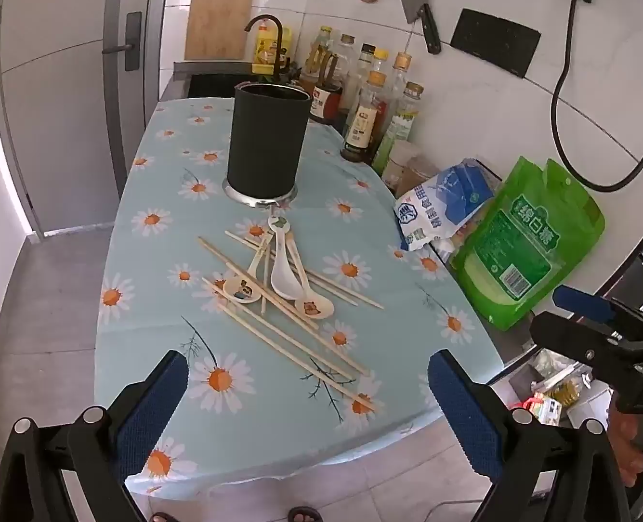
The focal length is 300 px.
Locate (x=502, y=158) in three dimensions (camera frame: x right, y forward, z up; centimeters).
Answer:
(27.8, 37.7, 15.9)

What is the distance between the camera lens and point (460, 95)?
42.2cm

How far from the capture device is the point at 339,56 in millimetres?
619

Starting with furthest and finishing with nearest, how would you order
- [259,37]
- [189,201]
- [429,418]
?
[259,37] → [189,201] → [429,418]

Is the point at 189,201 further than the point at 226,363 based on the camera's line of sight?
Yes

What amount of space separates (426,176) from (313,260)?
0.248 metres

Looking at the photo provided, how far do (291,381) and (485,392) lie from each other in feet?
0.705

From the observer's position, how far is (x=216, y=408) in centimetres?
22.5

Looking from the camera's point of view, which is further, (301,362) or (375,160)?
(375,160)

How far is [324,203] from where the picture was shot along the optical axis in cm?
47.0

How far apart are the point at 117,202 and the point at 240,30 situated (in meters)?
1.098

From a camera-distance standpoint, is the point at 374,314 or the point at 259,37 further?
the point at 259,37

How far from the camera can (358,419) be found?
0.811 feet

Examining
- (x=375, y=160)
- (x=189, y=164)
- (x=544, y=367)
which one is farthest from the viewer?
(x=544, y=367)

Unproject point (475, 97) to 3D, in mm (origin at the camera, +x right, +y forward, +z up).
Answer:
(259, 396, 274)

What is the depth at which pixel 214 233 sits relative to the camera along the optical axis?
36.7 cm

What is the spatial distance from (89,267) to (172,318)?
1.420 meters

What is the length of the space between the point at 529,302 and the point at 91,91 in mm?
1624

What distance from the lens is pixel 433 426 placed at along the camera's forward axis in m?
1.110

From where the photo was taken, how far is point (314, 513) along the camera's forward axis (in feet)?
2.482

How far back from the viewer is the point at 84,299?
109.1 centimetres

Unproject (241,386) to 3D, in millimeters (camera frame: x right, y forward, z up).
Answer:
(-72, 245, -113)

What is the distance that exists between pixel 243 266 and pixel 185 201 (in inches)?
6.13
